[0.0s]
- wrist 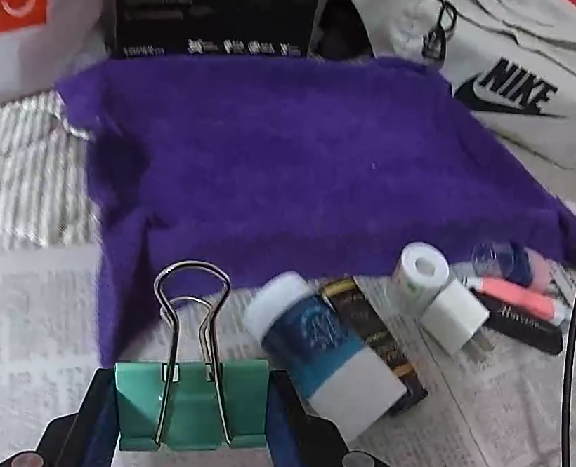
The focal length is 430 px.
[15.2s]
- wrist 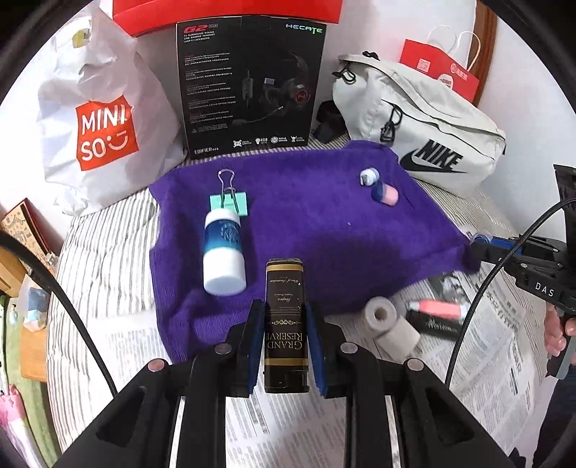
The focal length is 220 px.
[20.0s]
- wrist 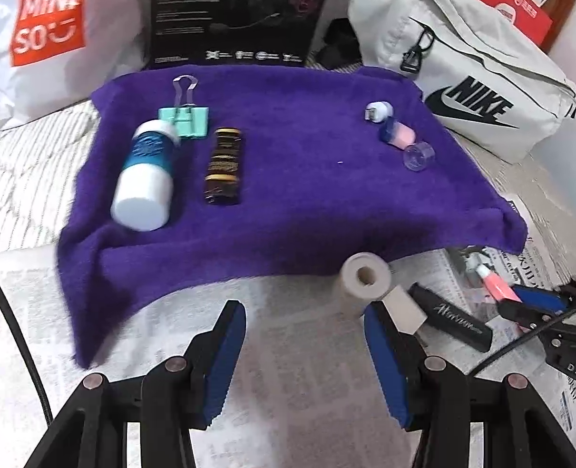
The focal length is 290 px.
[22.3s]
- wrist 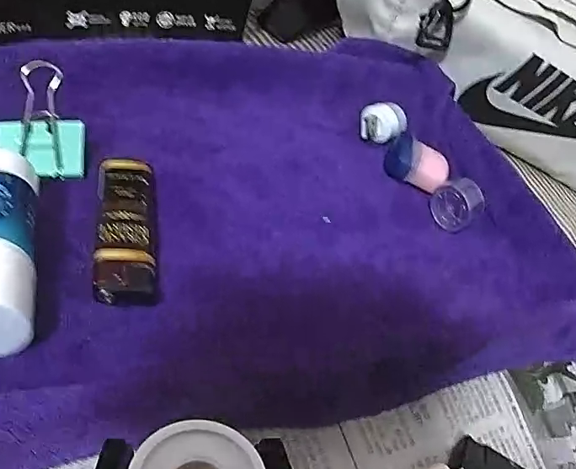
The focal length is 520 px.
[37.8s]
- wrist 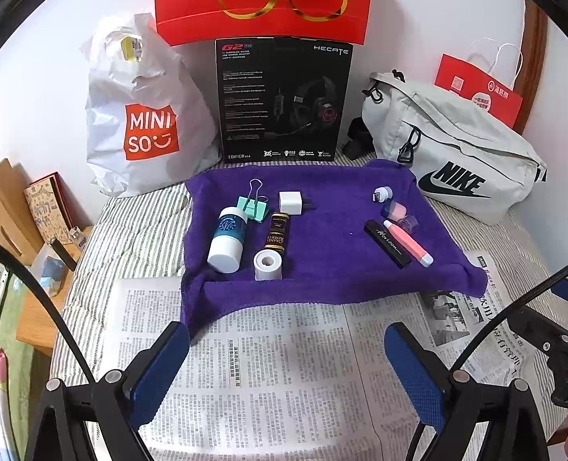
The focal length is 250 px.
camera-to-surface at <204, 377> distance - 0.190 metres
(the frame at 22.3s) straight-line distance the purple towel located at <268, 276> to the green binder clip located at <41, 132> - 0.122 metres
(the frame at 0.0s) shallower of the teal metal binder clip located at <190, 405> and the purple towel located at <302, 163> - The teal metal binder clip
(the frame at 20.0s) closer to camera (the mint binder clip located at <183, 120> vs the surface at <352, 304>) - The surface at <352, 304>
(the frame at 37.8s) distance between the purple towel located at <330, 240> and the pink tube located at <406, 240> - 0.105 metres
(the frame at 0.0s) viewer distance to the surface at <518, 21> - 0.401 metres
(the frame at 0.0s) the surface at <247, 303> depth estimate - 0.222 metres
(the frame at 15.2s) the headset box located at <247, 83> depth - 0.248 metres
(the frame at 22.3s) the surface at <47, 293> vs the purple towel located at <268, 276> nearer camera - The surface at <47, 293>
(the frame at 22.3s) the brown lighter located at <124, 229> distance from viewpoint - 0.200 metres
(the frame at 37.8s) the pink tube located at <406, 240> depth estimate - 0.302 metres
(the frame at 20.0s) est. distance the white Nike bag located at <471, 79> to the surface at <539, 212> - 0.209 metres
